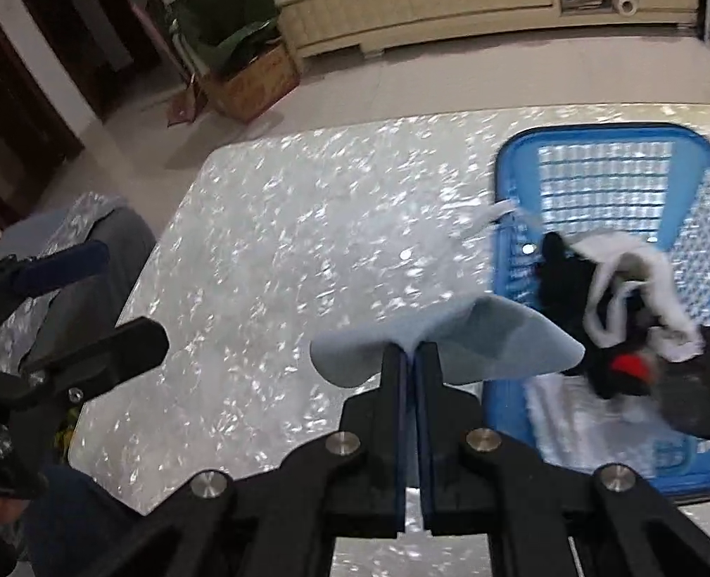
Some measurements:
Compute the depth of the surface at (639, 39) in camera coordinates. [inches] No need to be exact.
46

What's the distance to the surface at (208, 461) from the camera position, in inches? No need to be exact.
16

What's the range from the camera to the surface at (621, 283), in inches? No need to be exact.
9

